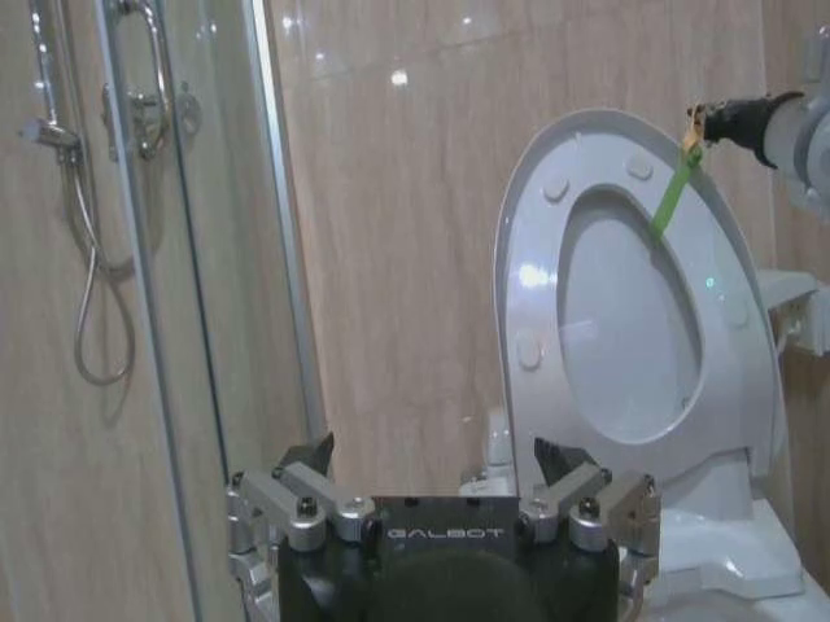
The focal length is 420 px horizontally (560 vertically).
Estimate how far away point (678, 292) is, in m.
0.655
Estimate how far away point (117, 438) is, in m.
1.067
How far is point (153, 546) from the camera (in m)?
1.064
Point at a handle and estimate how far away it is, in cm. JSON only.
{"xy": [153, 139], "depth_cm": 60.3}
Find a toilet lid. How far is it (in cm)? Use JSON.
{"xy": [636, 336], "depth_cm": 68.5}
